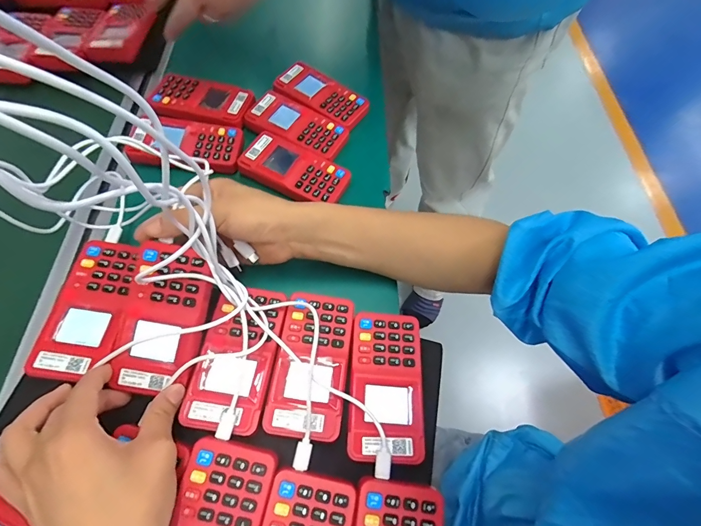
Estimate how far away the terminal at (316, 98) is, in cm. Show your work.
Edge pixels: (282, 72), (364, 116)
Real span ≈ 12.1 cm
Span in the image = √((364 - 282)² + (116 - 72)²) = 93 px
Focal length ≈ 360 px
Depth = focal length · real span / span in the image = 360 · 12.1 / 93 = 46.8 cm
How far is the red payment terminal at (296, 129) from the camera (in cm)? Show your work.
Edge pixels: (253, 105), (341, 149)
Real span ≈ 12.5 cm
Span in the image = √((341 - 253)² + (149 - 105)²) = 98 px
Depth = focal length · real span / span in the image = 360 · 12.5 / 98 = 45.9 cm
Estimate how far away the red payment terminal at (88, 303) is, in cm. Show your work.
Edge pixels: (123, 244), (58, 380)
Real span ≈ 12.7 cm
Span in the image = √((123 - 58)² + (380 - 244)²) = 151 px
Depth = focal length · real span / span in the image = 360 · 12.7 / 151 = 30.3 cm
